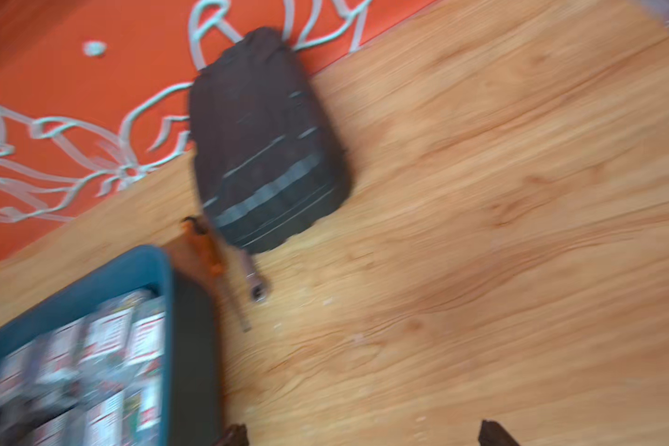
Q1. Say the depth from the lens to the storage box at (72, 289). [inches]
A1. 11.8 in

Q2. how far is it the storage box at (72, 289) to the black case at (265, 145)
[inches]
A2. 9.1 in

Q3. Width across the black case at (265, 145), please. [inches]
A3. 5.3 in

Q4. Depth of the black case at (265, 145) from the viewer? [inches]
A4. 10.9 in

